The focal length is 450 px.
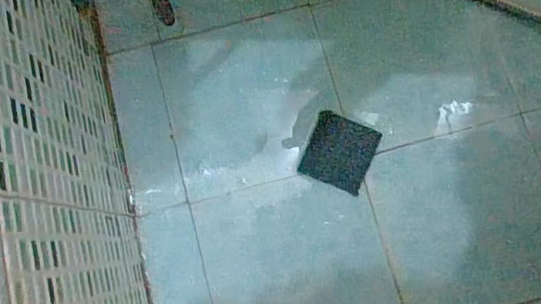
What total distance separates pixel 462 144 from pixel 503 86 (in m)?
0.097

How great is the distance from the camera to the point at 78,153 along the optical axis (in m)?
0.411

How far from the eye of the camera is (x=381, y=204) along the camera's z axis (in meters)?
0.520

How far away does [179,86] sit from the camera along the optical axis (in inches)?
21.99

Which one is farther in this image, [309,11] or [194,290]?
[309,11]

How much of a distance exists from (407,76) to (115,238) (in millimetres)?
387

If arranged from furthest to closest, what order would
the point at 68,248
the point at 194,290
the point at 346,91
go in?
the point at 346,91, the point at 194,290, the point at 68,248

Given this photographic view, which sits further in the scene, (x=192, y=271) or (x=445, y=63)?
(x=445, y=63)

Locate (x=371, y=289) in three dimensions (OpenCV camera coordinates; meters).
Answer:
(0.113, 0.154, 0.506)

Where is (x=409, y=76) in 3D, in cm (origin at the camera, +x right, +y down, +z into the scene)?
(17.3, -9.3, 56.2)

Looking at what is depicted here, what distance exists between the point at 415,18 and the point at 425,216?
0.823 feet

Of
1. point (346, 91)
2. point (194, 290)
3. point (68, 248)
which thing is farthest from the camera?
point (346, 91)

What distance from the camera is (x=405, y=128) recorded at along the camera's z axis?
0.540m

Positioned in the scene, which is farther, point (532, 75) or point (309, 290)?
point (532, 75)

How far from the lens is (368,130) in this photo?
54.0 centimetres

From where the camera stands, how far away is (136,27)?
556 millimetres

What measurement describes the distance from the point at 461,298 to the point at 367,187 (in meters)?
0.158

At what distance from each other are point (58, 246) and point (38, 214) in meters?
0.032

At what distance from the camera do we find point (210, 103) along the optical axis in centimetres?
55.7

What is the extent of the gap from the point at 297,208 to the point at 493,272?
22.8 cm

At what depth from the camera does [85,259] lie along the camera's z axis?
0.374m

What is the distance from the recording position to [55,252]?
1.066ft

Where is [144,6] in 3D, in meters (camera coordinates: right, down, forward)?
(-0.154, -0.177, 0.551)
